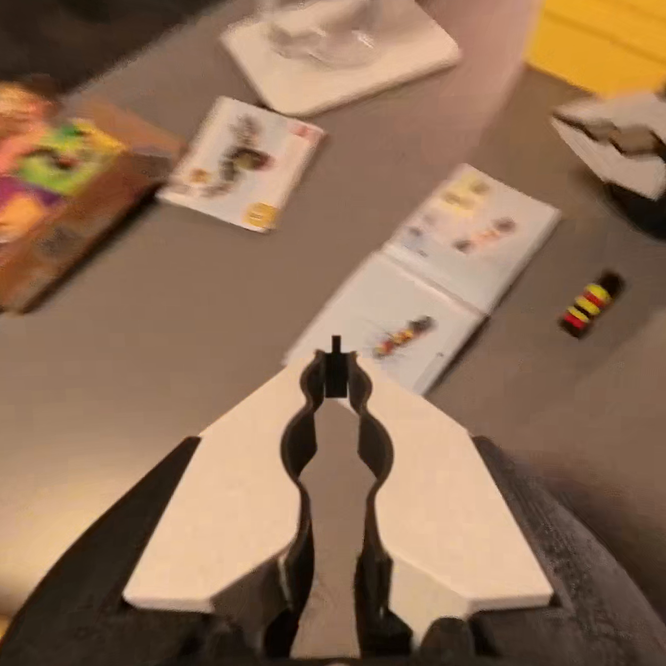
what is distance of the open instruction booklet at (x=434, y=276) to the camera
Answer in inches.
14.7

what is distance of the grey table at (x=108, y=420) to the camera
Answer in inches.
12.4

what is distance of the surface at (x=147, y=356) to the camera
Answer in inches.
13.4

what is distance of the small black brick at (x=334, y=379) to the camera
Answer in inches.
5.7

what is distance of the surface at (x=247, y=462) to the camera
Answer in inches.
3.4

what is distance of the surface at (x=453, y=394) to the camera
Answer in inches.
12.7

